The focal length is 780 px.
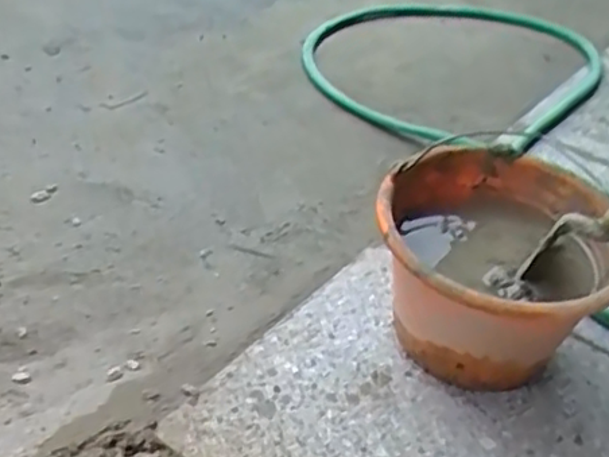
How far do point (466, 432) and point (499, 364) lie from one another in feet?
0.231

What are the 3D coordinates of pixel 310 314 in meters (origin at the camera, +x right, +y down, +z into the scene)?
(0.006, 0.092, 0.841)

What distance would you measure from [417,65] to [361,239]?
1.694 ft

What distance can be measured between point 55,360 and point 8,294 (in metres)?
0.119

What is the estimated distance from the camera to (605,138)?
123.3cm

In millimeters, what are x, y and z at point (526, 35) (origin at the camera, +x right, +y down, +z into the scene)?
(410, -357, 1478)

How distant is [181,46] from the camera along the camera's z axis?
1400mm

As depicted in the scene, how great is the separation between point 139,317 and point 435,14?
100.1cm

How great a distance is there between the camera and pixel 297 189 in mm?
1035

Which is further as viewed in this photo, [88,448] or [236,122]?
[236,122]

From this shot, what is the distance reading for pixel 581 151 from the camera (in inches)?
46.79

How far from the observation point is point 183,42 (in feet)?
4.625

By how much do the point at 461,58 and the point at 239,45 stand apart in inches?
15.43

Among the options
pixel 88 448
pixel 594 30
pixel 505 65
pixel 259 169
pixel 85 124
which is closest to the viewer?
pixel 88 448

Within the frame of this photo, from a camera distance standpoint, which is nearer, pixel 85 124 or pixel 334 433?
pixel 334 433

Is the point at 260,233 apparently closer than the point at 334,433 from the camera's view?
No

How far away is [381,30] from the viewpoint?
1.480 metres

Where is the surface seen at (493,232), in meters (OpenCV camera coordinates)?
(0.191, 0.004, 0.805)

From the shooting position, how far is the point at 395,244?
2.355ft

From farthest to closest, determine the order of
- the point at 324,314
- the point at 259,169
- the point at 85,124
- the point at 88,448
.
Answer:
the point at 85,124, the point at 259,169, the point at 324,314, the point at 88,448

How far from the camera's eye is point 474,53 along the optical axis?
1.412 metres

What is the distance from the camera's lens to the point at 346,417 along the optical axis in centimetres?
74.2

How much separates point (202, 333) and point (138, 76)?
2.030ft
